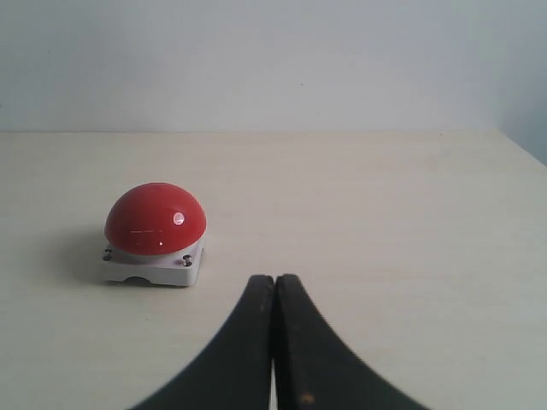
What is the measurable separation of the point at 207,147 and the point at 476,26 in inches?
16.86

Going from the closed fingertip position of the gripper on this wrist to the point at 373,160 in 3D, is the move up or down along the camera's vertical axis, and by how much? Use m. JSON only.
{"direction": "up", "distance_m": 0.074}

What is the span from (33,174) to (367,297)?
468 mm

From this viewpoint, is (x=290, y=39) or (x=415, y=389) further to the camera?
(x=290, y=39)

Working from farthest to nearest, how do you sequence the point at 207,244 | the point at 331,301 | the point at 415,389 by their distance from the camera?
1. the point at 207,244
2. the point at 331,301
3. the point at 415,389

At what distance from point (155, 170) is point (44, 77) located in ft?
0.783

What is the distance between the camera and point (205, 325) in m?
0.361

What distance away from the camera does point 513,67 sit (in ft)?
2.105

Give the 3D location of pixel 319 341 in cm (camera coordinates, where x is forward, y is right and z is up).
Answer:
(8.2, 0.9, -3.0)

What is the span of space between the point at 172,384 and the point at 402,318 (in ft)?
1.102

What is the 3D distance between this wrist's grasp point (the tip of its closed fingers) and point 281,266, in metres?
0.305

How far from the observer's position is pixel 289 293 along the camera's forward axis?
4.07 inches

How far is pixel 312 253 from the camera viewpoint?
0.439 metres

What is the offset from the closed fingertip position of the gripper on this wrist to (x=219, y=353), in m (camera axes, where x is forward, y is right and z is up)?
(-0.043, -0.009, 0.002)

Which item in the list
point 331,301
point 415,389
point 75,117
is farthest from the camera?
point 75,117

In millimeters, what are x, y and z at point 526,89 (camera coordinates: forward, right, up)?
(663, 395, 155)

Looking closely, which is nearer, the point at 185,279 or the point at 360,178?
the point at 185,279

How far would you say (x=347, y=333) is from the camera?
1.150 feet

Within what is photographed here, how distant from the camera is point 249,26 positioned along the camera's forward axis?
602 millimetres

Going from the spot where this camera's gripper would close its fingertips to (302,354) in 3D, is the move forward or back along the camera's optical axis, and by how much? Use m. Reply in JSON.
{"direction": "back", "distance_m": 0.043}

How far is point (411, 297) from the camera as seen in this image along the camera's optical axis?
1.267ft

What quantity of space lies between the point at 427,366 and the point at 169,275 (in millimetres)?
229

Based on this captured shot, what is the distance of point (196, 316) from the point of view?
369mm

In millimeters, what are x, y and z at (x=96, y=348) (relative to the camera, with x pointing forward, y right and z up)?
(339, -140, -128)

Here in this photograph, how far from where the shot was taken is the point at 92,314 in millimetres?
369

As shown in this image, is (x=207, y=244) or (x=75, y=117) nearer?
(x=207, y=244)

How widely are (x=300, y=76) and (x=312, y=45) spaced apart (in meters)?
0.049
